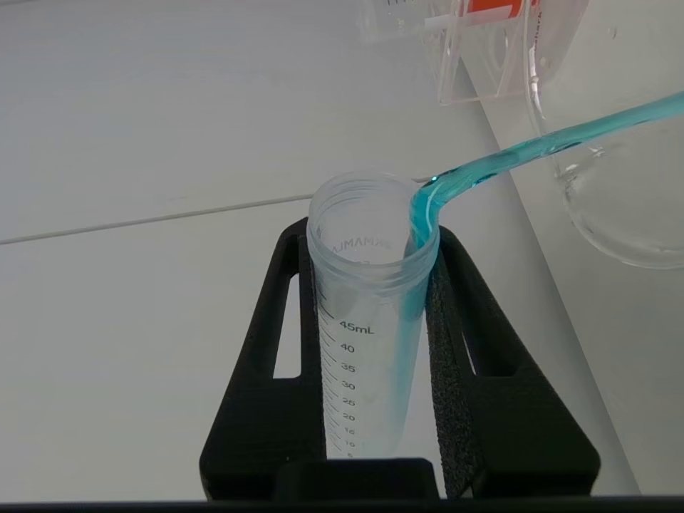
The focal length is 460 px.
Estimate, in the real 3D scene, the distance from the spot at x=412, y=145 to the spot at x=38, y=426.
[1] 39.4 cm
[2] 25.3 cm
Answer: 1
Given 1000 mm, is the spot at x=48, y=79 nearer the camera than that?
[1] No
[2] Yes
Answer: 2
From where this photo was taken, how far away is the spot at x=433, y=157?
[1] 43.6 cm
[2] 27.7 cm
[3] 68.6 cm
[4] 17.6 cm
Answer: 1
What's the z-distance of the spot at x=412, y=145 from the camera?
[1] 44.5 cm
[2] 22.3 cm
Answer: 1
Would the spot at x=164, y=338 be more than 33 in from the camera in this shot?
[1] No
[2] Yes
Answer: 1
